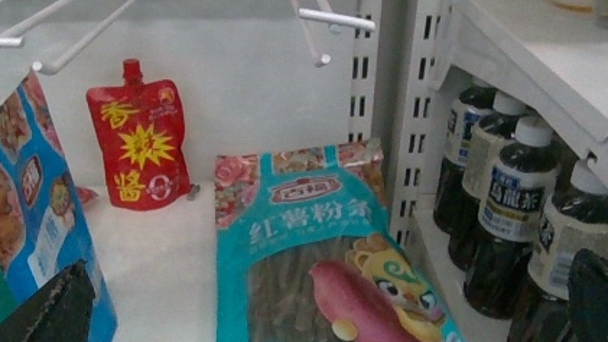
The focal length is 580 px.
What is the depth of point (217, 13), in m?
0.624
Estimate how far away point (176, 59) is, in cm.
64.9
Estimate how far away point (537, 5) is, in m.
0.523
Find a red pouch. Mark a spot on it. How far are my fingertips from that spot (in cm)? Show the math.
Where the fingertips would meet: at (323, 288), depth ≈ 10.0 cm
Red pouch: at (137, 116), depth ≈ 62.6 cm
Forward = object depth - fingertip depth = 62.6 - 10.0 = 52.6 cm
Right of the fingertips ≈ -15.4 cm
Down from the fingertips ≈ -6.8 cm
Distance = √(forward² + right² + down²) = √(52.6² + (-15.4)² + (-6.8)²) = 55.2 cm
